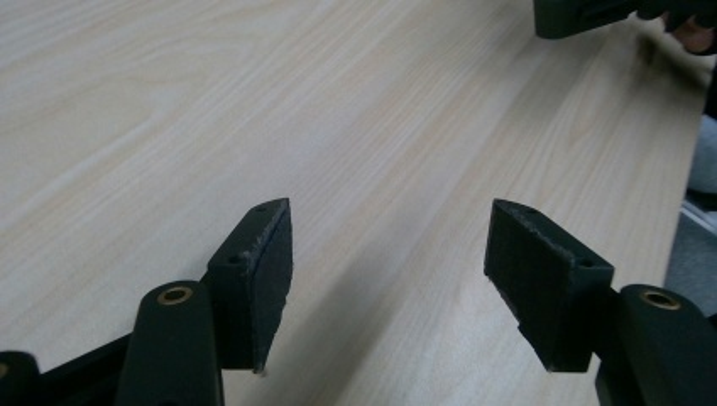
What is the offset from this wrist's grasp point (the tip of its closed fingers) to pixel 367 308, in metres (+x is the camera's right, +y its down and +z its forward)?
(-0.006, 0.033, 0.028)

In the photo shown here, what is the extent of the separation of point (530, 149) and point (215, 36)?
176mm

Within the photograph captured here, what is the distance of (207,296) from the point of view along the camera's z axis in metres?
0.066

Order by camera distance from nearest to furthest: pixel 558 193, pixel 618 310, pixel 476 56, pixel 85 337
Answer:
1. pixel 618 310
2. pixel 85 337
3. pixel 558 193
4. pixel 476 56

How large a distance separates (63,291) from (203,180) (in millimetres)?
61

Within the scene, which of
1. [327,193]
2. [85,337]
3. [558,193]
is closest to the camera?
[85,337]

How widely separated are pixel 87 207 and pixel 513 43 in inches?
9.83

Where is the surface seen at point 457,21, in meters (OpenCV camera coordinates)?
(0.064, -0.118, 0.236)

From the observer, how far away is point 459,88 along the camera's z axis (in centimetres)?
20.7

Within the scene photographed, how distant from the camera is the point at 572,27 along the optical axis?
0.597 ft

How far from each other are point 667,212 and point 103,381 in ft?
0.826

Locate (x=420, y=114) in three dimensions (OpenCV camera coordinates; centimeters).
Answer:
(3.2, -4.7, 19.2)

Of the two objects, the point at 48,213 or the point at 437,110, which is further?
the point at 437,110

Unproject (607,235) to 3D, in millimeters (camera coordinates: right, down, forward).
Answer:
(124, 16, 182)

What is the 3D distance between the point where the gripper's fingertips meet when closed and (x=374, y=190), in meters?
0.054

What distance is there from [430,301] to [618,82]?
20.8 centimetres

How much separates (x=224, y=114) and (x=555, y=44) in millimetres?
218

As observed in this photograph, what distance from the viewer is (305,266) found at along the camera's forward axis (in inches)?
5.67

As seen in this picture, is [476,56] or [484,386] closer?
[484,386]

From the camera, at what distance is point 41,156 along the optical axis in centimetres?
14.2

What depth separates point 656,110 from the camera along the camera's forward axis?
0.771 ft

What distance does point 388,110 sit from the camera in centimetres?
18.9

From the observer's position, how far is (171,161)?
0.500 ft

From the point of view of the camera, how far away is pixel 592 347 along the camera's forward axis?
0.071 m

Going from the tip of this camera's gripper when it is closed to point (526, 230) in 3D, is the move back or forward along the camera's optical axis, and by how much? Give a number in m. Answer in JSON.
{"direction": "back", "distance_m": 0.030}

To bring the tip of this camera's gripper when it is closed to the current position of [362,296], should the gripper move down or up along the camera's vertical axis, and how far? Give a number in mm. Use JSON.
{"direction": "down", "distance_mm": 29}
